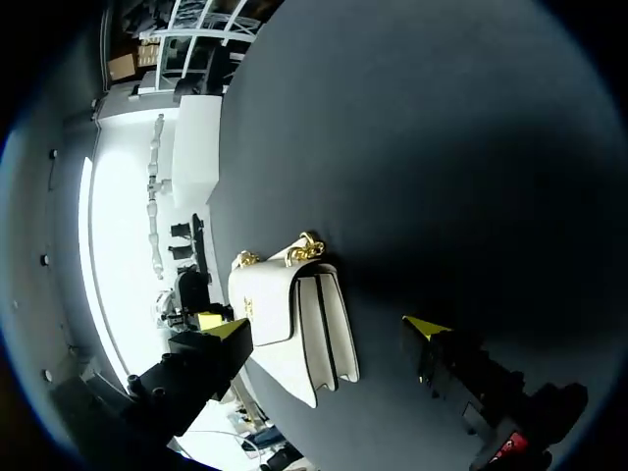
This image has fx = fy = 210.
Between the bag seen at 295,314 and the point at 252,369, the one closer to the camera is the bag seen at 295,314.
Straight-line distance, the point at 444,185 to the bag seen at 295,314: 5.2 inches.
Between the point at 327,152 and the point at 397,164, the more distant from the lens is the point at 327,152.
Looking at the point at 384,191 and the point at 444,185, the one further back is the point at 384,191.
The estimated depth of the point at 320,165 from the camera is 7.0 inches.
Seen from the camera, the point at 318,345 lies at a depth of 6.2 inches.
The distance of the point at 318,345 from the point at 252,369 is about 22.1 inches.
